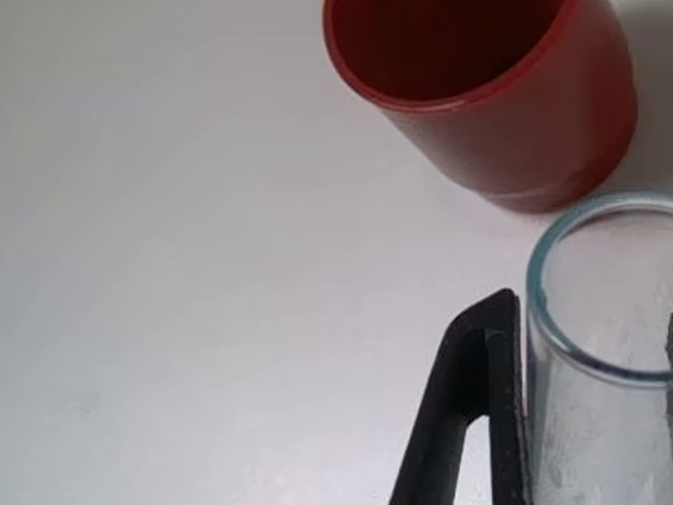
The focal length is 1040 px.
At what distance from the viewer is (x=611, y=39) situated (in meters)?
0.32

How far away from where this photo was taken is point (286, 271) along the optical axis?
418 millimetres

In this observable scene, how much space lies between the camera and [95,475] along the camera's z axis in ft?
1.41

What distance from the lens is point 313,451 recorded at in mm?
383

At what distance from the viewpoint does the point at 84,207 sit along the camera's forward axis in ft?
1.59

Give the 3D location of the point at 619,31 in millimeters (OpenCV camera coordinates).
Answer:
(92, -71, 331)

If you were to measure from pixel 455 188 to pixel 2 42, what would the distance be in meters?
0.27

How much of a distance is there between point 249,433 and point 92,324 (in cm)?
9.8

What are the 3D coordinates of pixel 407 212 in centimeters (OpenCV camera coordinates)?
(2.9, -1.5, 39.9)

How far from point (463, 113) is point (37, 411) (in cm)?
25.1

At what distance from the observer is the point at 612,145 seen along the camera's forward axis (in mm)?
347

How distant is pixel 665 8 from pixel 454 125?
0.410 feet

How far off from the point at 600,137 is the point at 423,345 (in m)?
0.10

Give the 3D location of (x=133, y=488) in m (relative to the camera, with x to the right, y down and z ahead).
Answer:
(-0.078, 0.094, 0.418)

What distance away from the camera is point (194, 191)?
45.6 cm

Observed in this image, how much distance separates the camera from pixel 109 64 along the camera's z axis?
51.0 cm

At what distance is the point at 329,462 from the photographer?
1.239 feet
